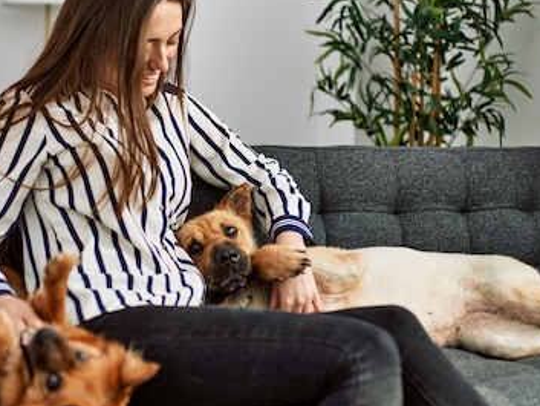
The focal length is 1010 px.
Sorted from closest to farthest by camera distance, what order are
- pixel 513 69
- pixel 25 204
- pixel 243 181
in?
pixel 25 204 < pixel 243 181 < pixel 513 69

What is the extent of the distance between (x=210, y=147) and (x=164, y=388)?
0.77 m

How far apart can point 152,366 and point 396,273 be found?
0.94 metres

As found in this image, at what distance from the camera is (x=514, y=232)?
2.73 m

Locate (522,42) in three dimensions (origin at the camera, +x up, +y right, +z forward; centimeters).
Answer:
(61, 96, 394)

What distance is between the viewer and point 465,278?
240 cm

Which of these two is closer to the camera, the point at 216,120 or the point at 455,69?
the point at 216,120

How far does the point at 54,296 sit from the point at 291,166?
1.03 metres

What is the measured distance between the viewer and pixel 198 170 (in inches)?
90.9

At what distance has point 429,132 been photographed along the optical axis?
382cm

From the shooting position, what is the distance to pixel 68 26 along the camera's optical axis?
1.98 metres

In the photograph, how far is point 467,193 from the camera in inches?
108

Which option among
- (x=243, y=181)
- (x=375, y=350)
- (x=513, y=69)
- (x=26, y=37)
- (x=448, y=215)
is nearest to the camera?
(x=375, y=350)

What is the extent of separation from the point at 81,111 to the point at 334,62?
3024 millimetres

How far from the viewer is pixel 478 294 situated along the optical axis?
2.37m

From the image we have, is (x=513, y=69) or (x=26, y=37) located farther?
(x=26, y=37)

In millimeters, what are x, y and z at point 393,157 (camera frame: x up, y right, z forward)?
(120, 324, 2680)

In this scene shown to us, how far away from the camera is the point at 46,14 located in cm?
573

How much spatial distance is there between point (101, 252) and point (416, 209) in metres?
1.08

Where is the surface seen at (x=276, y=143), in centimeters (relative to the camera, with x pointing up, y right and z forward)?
(29, 3, 498)

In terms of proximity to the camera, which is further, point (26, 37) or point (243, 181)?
point (26, 37)

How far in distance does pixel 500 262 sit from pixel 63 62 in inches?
44.8

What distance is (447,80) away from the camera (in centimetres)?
415
